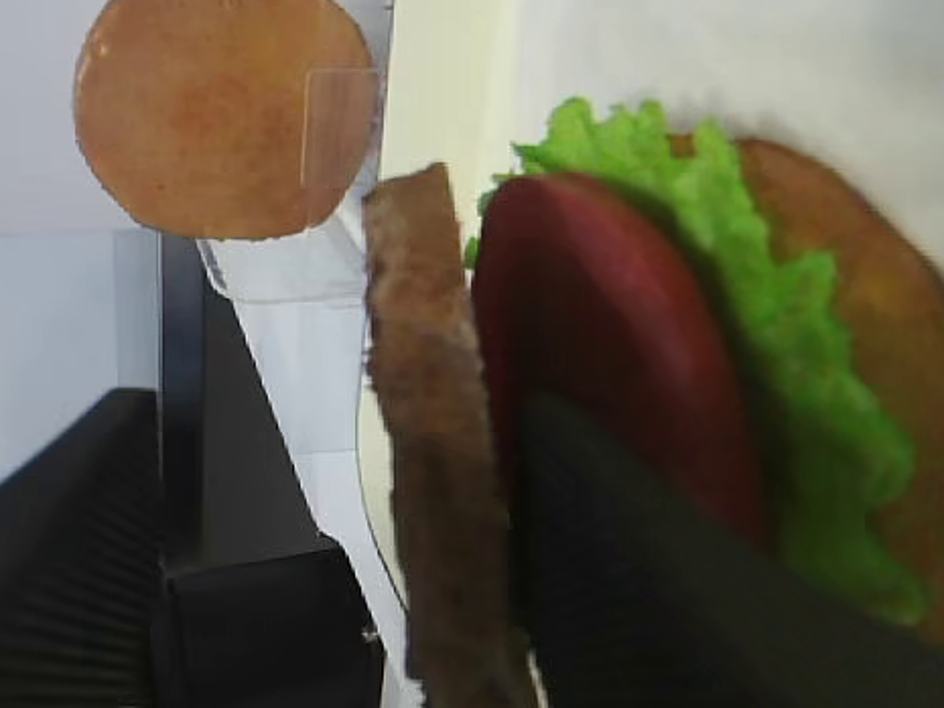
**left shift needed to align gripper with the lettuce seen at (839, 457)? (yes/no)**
no

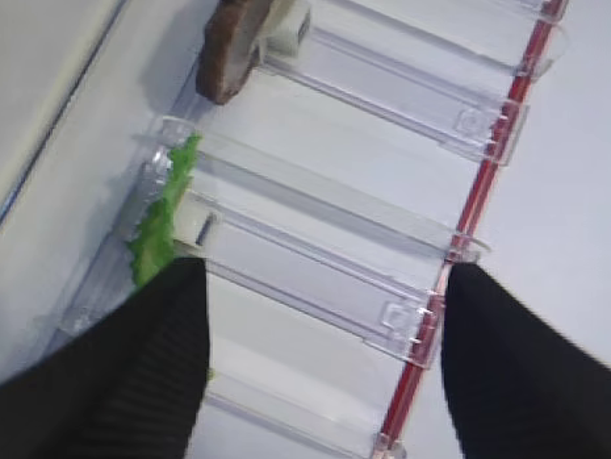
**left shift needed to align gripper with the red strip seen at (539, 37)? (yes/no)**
no

